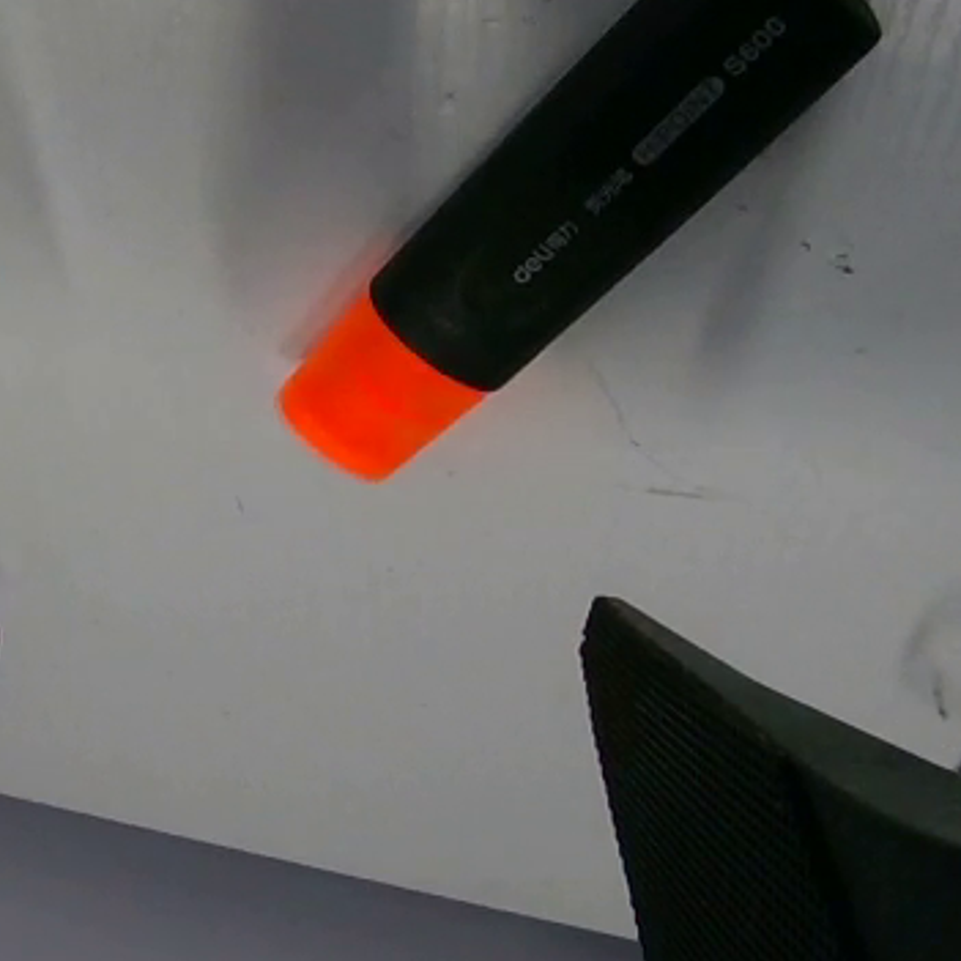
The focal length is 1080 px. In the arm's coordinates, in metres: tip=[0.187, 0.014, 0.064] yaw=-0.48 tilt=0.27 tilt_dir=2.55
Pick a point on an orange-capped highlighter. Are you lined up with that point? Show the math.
Orange-capped highlighter: at (576, 184)
Going straight down, the gripper lands at: (365, 399)
Error right in the picture ≈ 0.027 m
Error up in the picture ≈ 0.043 m
Picture right, in the arm's axes = (cos(yaw), sin(yaw)) = (cos(-0.48), sin(-0.48)) = (0.887, -0.462)
Picture up, in the arm's axes = (-sin(yaw), cos(yaw)) = (0.462, 0.887)
Move = error right × picture right + error up × picture up = 0.027 × (0.887, -0.462) + 0.043 × (0.462, 0.887) = (0.044, 0.026) m
New position = tip + move = (0.187, 0.014) + (0.044, 0.026) = (0.231, 0.040) m
Distance to move = √(0.044² + 0.026²) = 0.051 m
Lined up (within 0.02 m)? 0.051 ≥ 0.02, so no
